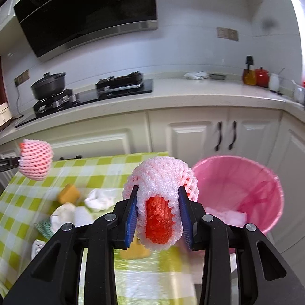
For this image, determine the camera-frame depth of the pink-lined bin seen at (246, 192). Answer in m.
0.352 m

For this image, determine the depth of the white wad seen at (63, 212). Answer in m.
0.271 m

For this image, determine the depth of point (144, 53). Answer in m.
0.814 m

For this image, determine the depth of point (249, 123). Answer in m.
0.487 m

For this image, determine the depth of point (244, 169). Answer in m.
0.340 m

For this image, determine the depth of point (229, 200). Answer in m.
0.407 m

